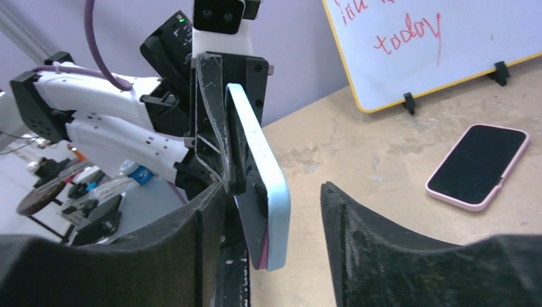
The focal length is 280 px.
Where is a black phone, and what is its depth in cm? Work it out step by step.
Pixel: (465, 180)
Edge pixels: (453, 146), (502, 182)
Apparent span = √((502 − 453)² + (182 − 146)²) = 61 px
Actual span ≈ 8.1 cm
Distance = focal length × actual span / apparent span = 280 × 8.1 / 61 = 37.2 cm
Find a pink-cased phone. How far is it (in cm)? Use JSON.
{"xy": [473, 207], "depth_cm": 34.6}
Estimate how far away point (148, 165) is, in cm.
48.7
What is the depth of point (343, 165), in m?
0.518
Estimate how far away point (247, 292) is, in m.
0.424
